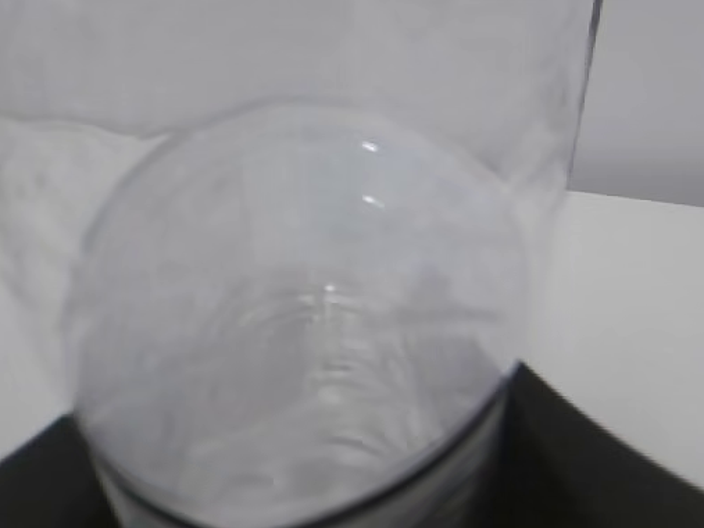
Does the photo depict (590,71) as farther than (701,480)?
Yes

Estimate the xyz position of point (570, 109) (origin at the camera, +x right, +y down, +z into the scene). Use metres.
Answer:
(0.113, -0.081, 0.357)

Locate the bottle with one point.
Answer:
[292,181]

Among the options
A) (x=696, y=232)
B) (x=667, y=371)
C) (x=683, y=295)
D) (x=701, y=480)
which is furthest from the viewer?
(x=696, y=232)

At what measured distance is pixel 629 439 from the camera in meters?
0.254

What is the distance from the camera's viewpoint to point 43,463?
0.080 metres

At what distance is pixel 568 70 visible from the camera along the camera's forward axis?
0.344 m

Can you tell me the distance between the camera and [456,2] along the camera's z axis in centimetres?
33.4

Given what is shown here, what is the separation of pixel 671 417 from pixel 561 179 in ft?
0.523

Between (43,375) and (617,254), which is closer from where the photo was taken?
(43,375)

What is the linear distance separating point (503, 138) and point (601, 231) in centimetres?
7.0

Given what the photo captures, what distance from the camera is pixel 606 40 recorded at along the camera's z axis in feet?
1.086

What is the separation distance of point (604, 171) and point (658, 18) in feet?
0.284

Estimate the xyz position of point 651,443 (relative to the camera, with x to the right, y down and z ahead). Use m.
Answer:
(0.105, 0.063, 0.252)

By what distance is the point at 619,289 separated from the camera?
31.3cm

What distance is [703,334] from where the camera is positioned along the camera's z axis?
29.0 centimetres

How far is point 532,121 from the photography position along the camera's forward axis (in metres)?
0.362

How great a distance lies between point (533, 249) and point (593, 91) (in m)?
0.089
